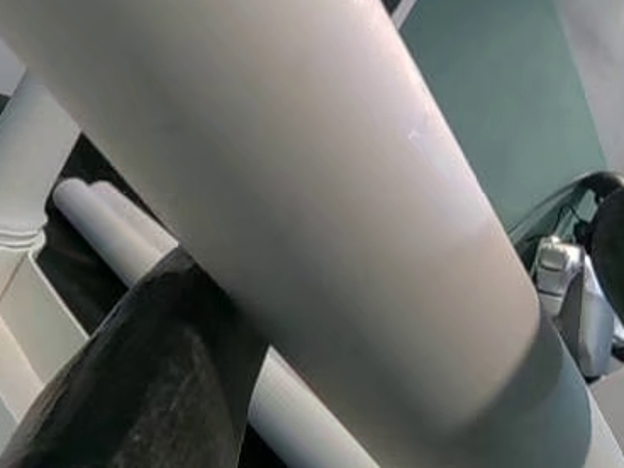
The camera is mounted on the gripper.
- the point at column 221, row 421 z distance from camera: 75 mm
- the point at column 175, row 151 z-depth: 67 mm
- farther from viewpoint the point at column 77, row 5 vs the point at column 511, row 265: The point at column 511, row 265
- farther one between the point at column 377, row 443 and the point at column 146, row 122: The point at column 377, row 443
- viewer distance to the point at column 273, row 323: 79 mm
